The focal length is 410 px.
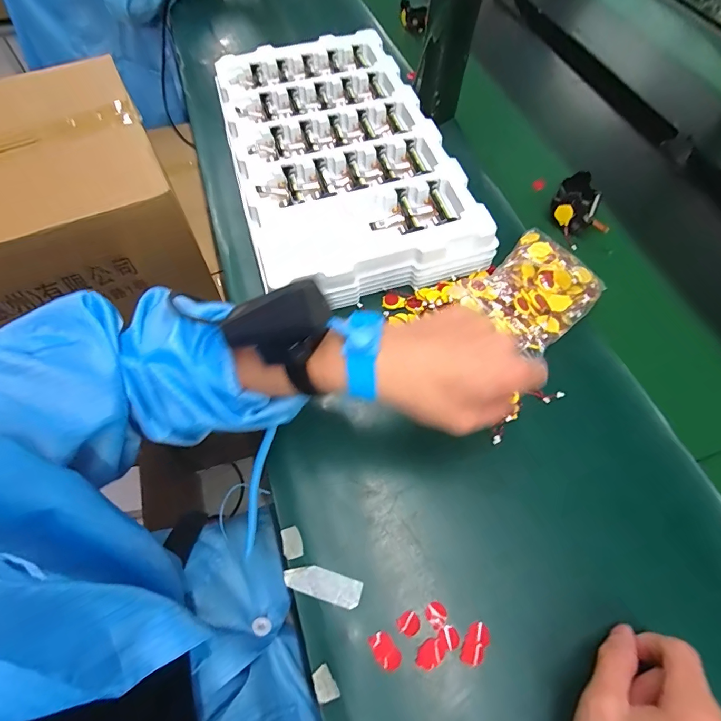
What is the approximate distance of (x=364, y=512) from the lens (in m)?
0.35

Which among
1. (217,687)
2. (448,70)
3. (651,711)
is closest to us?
(651,711)

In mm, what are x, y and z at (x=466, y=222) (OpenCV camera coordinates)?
(111, -145, 431)

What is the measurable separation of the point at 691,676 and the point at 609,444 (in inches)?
6.60

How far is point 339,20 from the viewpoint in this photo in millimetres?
762

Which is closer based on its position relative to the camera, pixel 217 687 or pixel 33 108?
pixel 217 687

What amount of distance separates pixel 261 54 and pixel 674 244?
0.78m

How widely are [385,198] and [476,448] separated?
0.924 feet

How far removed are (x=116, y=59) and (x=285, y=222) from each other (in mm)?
802

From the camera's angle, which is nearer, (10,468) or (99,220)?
(10,468)

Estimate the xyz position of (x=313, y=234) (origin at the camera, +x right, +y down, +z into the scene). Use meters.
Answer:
(-0.052, -0.139, 0.454)

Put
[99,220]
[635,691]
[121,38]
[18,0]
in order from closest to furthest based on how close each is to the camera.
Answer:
[635,691]
[99,220]
[121,38]
[18,0]

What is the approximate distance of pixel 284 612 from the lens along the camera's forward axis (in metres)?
0.45

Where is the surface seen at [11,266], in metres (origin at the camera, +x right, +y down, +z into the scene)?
(-0.372, -0.100, 0.439)

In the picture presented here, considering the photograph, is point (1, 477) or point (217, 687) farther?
point (217, 687)

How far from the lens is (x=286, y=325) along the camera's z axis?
254mm

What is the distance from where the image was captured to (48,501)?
9.20 inches

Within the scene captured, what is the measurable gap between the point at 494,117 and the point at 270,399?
57.6cm

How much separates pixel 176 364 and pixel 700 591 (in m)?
0.43

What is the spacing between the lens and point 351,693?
291 millimetres

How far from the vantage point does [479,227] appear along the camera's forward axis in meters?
0.43

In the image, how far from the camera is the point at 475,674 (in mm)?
296

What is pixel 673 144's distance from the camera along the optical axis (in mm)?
596
